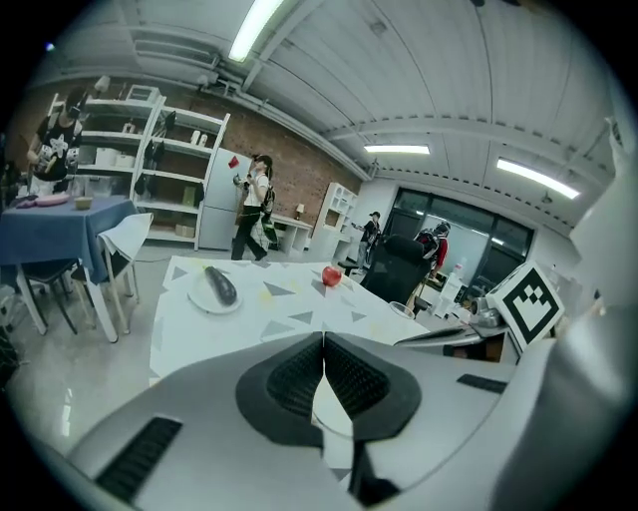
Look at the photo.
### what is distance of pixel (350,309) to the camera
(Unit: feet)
Around 1.6 feet.

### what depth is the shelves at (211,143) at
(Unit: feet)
Around 5.9 feet.

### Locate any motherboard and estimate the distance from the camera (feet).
I can't see the motherboard here.

